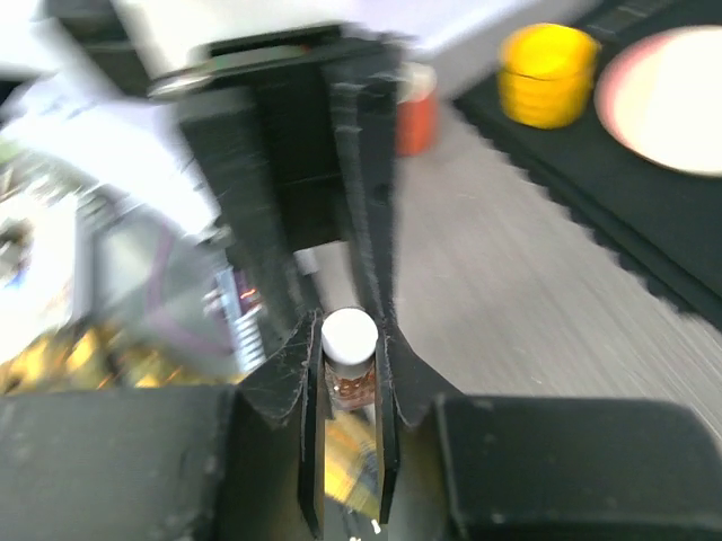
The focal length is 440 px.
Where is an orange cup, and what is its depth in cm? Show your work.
Pixel: (414, 135)
Opposite edges: (417, 63), (417, 153)
Span in pixels = 153 - 63 = 90 px
Actual span ≈ 11.1 cm
Depth = focal length × actual span / span in pixels = 440 × 11.1 / 90 = 54.3 cm
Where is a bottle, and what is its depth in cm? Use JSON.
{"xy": [350, 331], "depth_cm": 11.9}
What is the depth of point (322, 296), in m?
0.553
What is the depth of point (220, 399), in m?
0.039
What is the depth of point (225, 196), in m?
0.136
